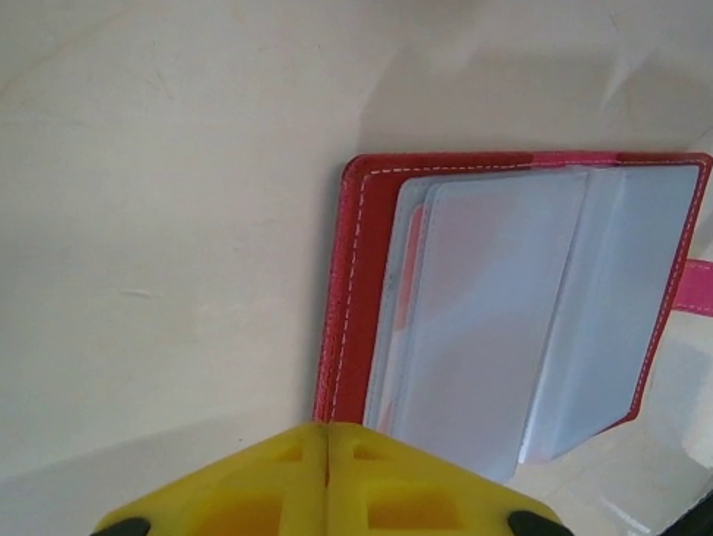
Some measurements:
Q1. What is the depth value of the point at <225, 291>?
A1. ~10.4 centimeters.

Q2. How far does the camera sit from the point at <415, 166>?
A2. ~11.8 centimeters.

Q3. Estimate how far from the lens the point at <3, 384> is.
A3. ~8.5 centimeters.

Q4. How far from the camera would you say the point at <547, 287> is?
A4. ~15.8 centimeters.

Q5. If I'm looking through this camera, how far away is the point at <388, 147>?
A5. ~11.7 centimeters.

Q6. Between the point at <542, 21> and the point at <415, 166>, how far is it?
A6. ~5.0 centimeters.

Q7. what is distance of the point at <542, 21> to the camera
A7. ~13.3 centimeters.

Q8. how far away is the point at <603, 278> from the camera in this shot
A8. ~17.6 centimeters.

